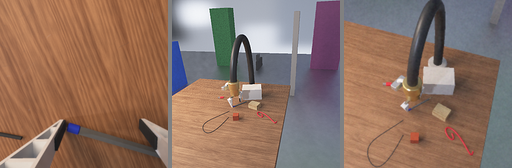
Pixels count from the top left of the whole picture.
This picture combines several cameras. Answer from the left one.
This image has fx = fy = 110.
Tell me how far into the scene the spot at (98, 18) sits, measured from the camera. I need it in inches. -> I'd estimate 3.8 in.
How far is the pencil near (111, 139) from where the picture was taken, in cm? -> That's 10.9 cm.
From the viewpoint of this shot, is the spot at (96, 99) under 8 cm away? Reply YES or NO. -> NO
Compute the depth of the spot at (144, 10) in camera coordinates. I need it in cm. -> Approximately 9.3 cm.
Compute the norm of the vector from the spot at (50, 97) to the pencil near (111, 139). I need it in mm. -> I'd say 72 mm.
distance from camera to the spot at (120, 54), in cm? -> Depth: 10.2 cm.
